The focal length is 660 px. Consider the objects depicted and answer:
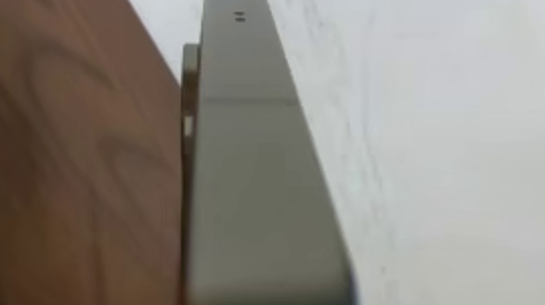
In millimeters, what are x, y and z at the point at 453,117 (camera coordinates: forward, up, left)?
(544, 28, -145)

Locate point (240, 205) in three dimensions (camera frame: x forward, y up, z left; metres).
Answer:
(0.069, -0.006, 0.003)

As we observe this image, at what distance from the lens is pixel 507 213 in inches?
25.52

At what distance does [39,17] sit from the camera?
0.418 meters

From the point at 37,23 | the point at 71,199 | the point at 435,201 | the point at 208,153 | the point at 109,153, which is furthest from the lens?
the point at 435,201

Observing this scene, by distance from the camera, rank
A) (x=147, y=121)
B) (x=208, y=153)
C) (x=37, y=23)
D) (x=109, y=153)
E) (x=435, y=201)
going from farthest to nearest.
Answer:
(x=435, y=201) → (x=147, y=121) → (x=109, y=153) → (x=37, y=23) → (x=208, y=153)

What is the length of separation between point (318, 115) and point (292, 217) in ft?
1.703

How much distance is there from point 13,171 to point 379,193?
38.8cm

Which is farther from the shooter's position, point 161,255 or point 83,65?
point 161,255

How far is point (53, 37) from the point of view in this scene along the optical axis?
0.431 metres

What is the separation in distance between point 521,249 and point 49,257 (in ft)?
1.627

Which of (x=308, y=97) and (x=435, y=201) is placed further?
(x=435, y=201)

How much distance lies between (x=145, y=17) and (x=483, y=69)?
261 millimetres

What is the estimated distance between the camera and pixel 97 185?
48.2cm

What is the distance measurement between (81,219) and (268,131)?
40.7 centimetres

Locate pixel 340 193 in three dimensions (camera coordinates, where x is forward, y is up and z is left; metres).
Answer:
(0.694, -0.044, -0.070)

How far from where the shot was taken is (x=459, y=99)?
523 millimetres

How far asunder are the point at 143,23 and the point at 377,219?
34.1cm

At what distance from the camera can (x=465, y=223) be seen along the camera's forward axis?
68.1 centimetres

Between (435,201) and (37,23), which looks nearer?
(37,23)

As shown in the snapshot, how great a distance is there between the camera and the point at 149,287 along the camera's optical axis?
1.832 ft

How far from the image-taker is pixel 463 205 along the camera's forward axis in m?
0.655

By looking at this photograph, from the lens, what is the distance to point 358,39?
19.33 inches
